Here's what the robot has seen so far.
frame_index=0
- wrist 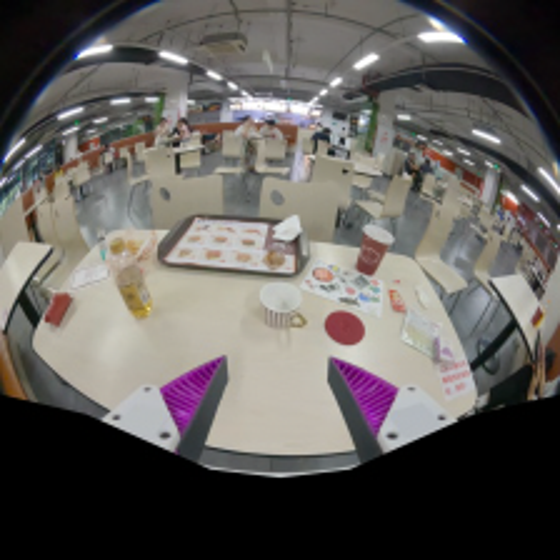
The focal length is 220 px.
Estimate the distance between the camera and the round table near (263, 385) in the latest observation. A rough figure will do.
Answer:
34 centimeters
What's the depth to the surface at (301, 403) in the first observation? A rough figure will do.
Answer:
32 centimeters
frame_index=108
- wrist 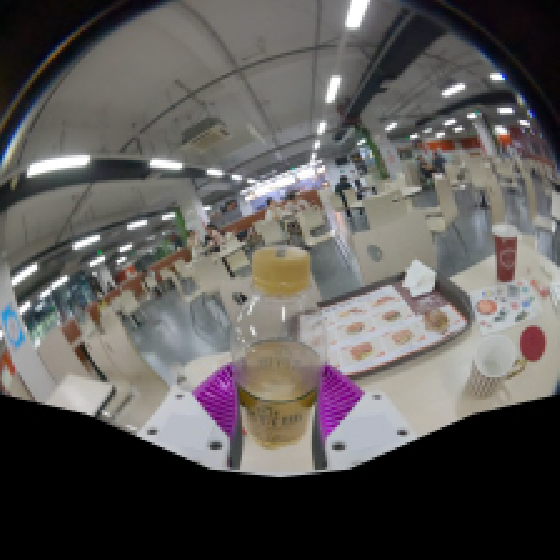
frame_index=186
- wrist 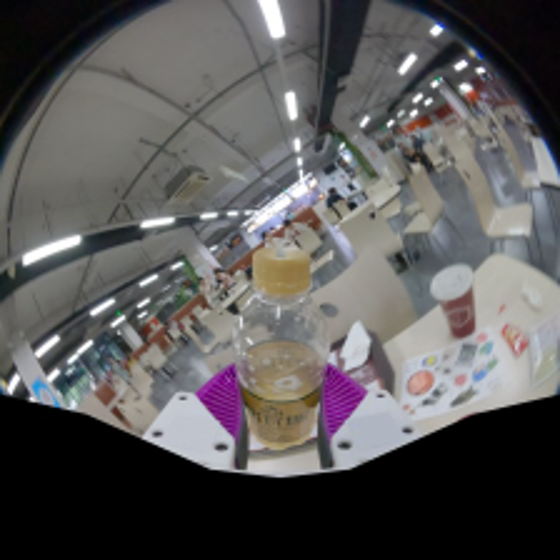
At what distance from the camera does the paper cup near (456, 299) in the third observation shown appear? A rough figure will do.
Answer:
26 centimeters
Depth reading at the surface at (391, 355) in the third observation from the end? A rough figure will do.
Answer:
41 centimeters
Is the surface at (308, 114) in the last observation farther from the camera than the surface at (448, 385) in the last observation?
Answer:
yes
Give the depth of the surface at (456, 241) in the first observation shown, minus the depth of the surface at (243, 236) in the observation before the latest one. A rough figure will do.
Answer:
-342 centimeters
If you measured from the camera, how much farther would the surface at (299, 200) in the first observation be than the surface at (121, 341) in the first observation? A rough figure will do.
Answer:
54 centimeters
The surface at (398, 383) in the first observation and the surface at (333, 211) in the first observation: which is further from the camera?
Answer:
the surface at (333, 211) in the first observation
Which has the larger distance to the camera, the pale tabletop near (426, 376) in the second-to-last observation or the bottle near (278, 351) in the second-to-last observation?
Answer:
the pale tabletop
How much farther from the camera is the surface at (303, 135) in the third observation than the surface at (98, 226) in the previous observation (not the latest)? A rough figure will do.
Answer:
127 centimeters
